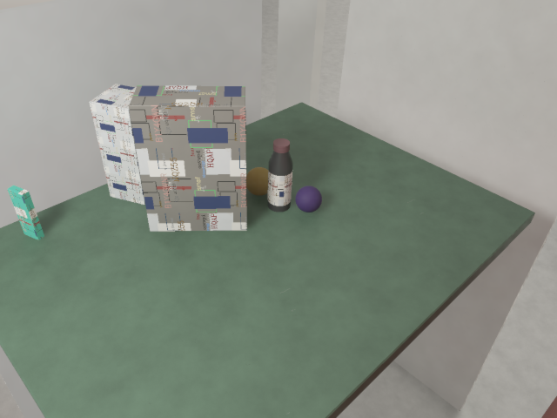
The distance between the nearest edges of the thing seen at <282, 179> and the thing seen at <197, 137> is 4.1 cm.
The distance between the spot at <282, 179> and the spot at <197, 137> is 19.4 cm.
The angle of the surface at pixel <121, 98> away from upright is 90 degrees.
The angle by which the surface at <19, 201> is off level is 90 degrees.
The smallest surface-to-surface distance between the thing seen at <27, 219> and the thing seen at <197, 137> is 18.3 cm.
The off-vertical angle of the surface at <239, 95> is 90 degrees.
